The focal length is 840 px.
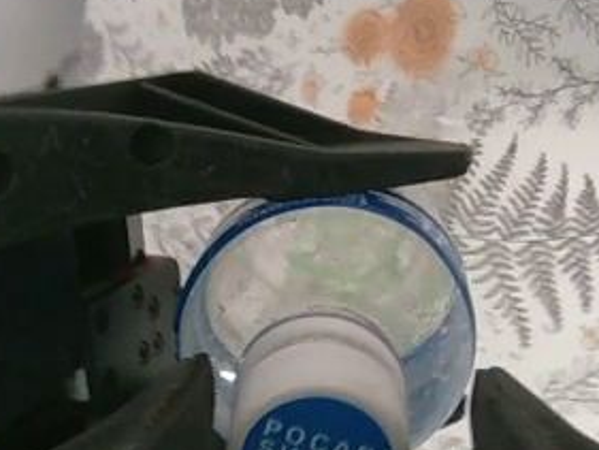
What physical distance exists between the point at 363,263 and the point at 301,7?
1.238ft

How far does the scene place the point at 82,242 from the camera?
0.652 ft

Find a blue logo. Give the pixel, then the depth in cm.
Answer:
[320,442], 12.8 cm

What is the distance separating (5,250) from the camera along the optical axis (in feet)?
0.53

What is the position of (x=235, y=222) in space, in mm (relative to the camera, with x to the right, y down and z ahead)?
(-13, 0, 174)

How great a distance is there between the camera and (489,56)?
1.354 feet

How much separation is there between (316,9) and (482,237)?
0.18 meters

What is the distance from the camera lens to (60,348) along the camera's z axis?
17.9 centimetres

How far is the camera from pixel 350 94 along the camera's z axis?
484 millimetres

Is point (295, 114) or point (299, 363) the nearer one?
point (299, 363)

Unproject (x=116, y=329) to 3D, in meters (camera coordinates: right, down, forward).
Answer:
(-0.043, 0.025, 0.200)

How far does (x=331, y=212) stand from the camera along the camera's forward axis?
16.8cm

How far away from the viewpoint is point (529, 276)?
39.4 centimetres

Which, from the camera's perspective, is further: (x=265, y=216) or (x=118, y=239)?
(x=118, y=239)

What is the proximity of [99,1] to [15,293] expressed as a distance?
0.58m

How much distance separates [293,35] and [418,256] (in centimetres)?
37.2

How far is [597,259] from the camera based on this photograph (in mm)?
367

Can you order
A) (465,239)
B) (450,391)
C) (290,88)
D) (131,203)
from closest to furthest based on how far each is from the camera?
(131,203)
(450,391)
(465,239)
(290,88)
